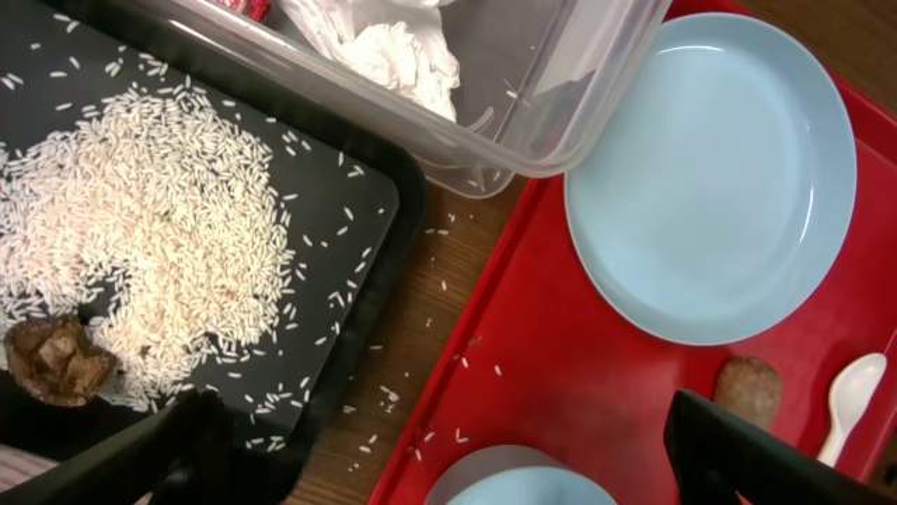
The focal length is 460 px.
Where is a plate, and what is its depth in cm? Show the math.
Location: (708, 169)
Edge pixels: (632, 321), (807, 52)
Size in the image = √((807 − 632)² + (321 − 52)²) = 321 px
Physical size ≈ 18.2 cm
Depth = focal length × physical size / size in the image = 460 × 18.2 / 321 = 26.1 cm
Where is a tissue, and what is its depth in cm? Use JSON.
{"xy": [384, 51], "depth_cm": 21.7}
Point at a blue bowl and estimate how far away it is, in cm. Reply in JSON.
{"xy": [520, 480], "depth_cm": 22.5}
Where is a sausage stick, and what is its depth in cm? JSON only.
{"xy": [750, 385], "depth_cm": 26.8}
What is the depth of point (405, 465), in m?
0.258
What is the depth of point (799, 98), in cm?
26.5
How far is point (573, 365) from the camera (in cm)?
27.1
